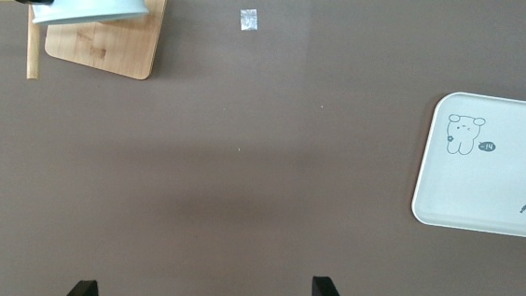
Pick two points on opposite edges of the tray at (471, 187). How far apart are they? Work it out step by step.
True span ≈ 22.2 cm
Edges: (467, 229), (484, 96)
Span in the image = √((484 − 467)² + (229 − 96)²) = 134 px
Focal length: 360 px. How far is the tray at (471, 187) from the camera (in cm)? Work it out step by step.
Distance = focal length × true span / span in the image = 360 × 22.2 / 134 = 59.6 cm
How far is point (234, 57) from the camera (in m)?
0.550
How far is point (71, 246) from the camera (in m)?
0.613
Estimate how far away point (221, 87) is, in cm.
55.9
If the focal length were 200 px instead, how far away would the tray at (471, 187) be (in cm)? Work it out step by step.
Distance = focal length × true span / span in the image = 200 × 22.2 / 134 = 33.1 cm
